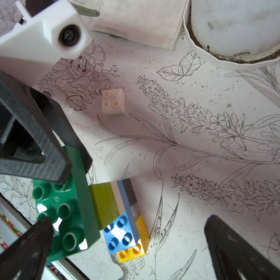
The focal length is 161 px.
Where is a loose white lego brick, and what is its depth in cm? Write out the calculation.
Position in the image: (113, 101)
Endpoints: (101, 101), (125, 101)
Size in pixels = 125 - 101 = 24 px
Actual size: about 3.7 cm
Depth = focal length * actual size / size in pixels = 161 * 3.7 / 24 = 24.8 cm
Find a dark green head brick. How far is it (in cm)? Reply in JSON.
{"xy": [66, 211], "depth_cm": 10.2}
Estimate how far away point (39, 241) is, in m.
0.08
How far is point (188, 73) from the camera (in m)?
0.24
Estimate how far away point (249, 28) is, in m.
0.17
